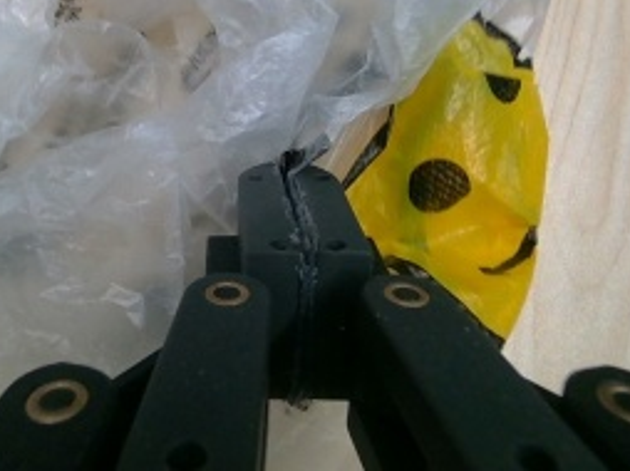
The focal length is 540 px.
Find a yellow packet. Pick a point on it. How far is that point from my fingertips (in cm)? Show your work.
Where the fingertips would meet: pixel (281, 209), depth ~ 11.4 cm
Yellow packet: pixel (465, 184), depth ~ 9.4 cm
Ahead = object depth - fingertip depth = 9.4 - 11.4 = -2.0 cm
Right of the fingertips ~ 3.1 cm
Down from the fingertips ~ -0.6 cm
Distance = sqrt(ahead**2 + right**2 + down**2) = sqrt((-2.0)**2 + 3.1**2 + (-0.6)**2) = 3.7 cm
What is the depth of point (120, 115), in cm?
11.2
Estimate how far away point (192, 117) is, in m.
0.106
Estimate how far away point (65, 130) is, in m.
0.111
